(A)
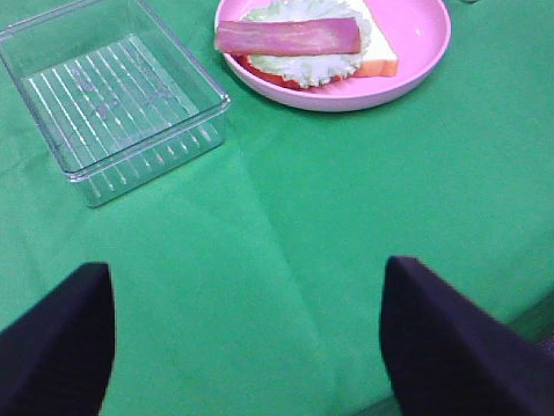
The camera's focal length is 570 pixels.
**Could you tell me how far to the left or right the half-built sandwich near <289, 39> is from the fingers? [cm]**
right: 4.5

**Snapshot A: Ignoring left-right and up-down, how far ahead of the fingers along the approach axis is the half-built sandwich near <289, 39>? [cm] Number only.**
39.9

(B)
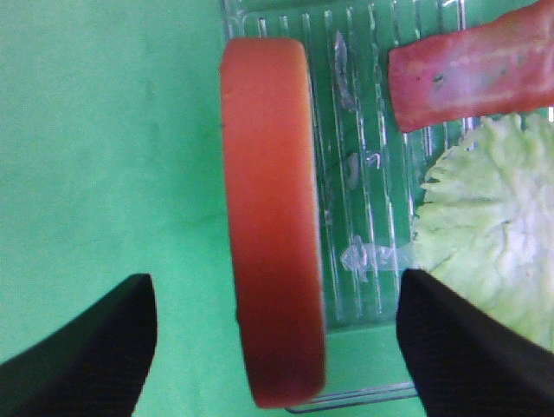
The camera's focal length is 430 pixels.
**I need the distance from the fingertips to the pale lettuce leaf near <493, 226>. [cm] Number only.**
14.2

